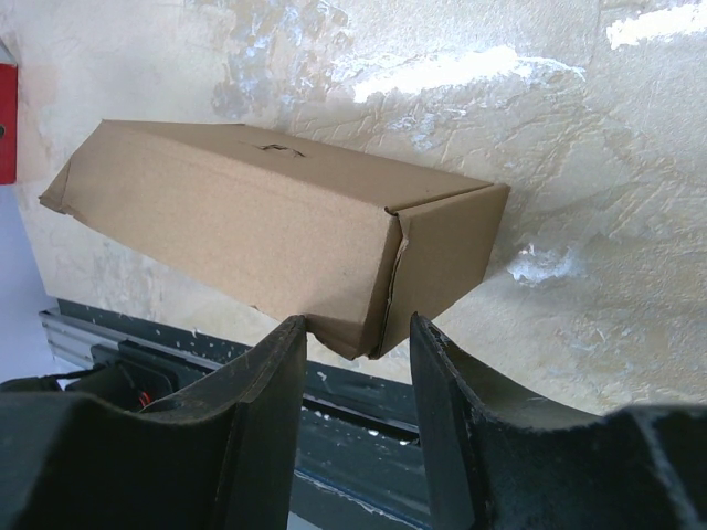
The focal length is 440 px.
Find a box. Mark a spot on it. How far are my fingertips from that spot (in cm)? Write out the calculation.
Where the fingertips would meet: pixel (358, 324), depth ≈ 14.9 cm
Box: pixel (254, 232), depth ≈ 15.7 cm
Forward = object depth − fingertip depth = 15.7 − 14.9 = 0.8 cm
Right of the fingertips ≈ -3.8 cm
Down from the fingertips ≈ -3.2 cm
Straight-line distance = √(forward² + right² + down²) = √(0.8² + (-3.8)² + (-3.2)²) = 5.0 cm
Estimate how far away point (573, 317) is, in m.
0.193
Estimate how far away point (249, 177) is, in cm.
15.9
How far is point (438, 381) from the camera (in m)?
0.094
